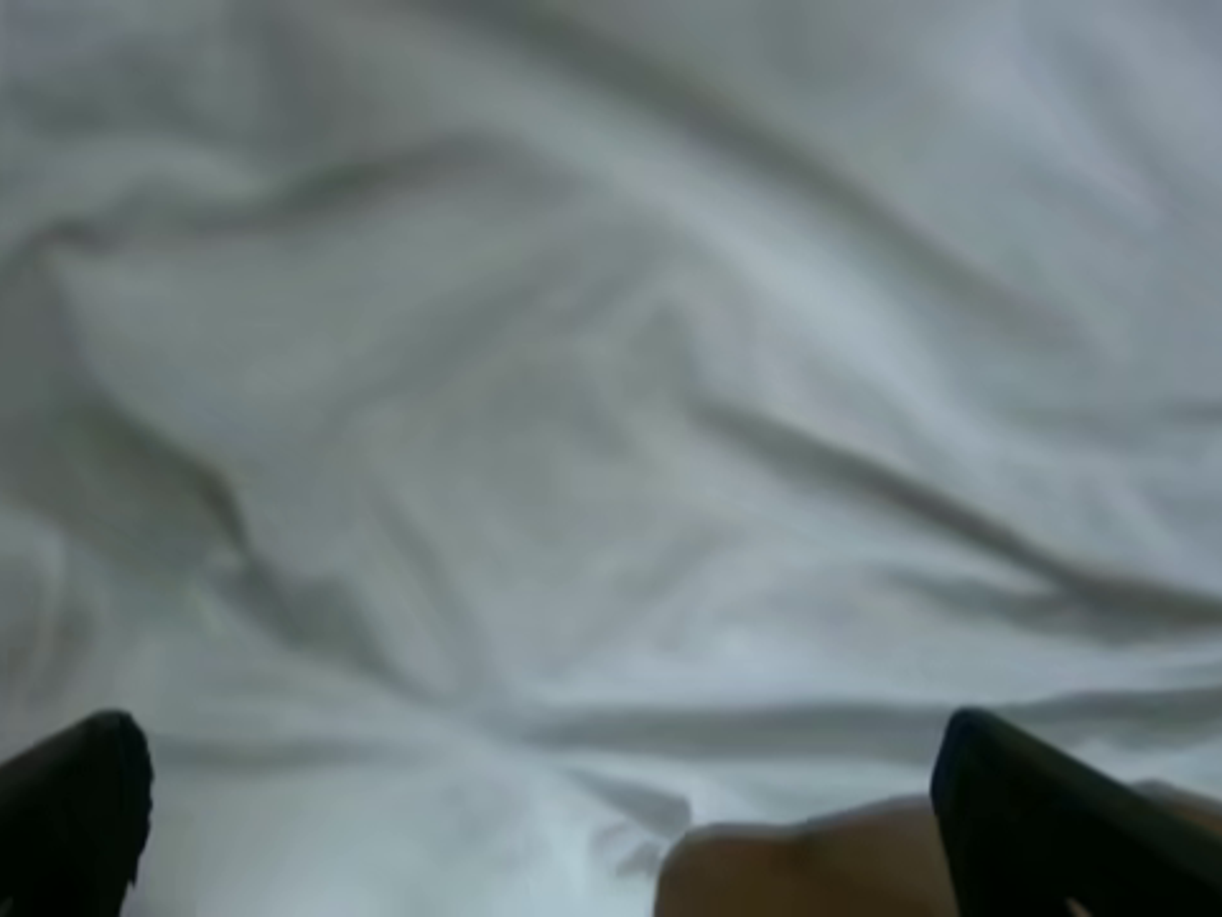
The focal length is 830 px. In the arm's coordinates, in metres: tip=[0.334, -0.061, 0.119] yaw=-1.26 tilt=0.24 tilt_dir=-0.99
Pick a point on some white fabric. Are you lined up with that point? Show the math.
White fabric: at (568, 398)
Where the gripper would land: (411, 400)
Offset right in the picture ≈ 0.041 m
Offset up in the picture ≈ -0.002 m
Picture right, in the arm's axes = (cos(yaw), sin(yaw)) = (cos(-1.26), sin(-1.26)) = (0.306, -0.952)
Picture up, in the arm's axes = (-sin(yaw), cos(yaw)) = (0.952, 0.306)
Move = offset right * picture right + offset up * picture up = 0.041 * (0.306, -0.952) + (-0.002) * (0.952, 0.306) = (0.011, -0.040) m
Goal = tip + move = (0.334, -0.061) + (0.011, -0.040) = (0.345, -0.101) m
Distance to move = sqrt(0.011^2 + (-0.040)^2) = 0.041 m
Lined up (within 0.02 m)? 0.041 >= 0.02, so no
